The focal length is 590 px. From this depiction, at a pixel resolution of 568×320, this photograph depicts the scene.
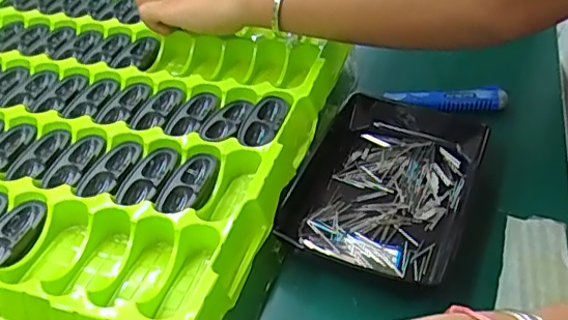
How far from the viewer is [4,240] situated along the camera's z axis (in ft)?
1.256

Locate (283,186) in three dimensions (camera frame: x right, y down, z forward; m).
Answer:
(0.000, 0.019, 0.421)

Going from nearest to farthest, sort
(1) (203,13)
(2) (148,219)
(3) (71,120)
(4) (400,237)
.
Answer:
(2) (148,219), (4) (400,237), (3) (71,120), (1) (203,13)

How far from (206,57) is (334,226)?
0.755 feet

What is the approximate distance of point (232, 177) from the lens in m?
0.427

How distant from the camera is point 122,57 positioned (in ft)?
1.829

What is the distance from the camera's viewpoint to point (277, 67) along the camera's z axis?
55.5 centimetres

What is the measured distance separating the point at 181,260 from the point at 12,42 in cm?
34.4

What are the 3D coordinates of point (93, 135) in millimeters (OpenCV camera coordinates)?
(-146, -19, 456)

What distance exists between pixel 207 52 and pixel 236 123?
5.32 inches

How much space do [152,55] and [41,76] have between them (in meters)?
0.101

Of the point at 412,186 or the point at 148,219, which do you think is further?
the point at 412,186

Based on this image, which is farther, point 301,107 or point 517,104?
point 517,104

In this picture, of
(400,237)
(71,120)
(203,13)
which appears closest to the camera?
(400,237)

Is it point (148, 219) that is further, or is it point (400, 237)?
point (400, 237)

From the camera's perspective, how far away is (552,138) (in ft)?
1.746

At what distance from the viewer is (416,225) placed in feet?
1.426

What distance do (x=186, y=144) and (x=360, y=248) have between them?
5.79 inches

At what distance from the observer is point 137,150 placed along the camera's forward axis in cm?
44.2

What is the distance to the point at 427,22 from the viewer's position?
1.467 feet

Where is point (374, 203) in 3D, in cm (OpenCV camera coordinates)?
(6.9, 3.3, 45.4)

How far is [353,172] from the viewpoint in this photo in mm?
476

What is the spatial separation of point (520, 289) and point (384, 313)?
0.303 feet
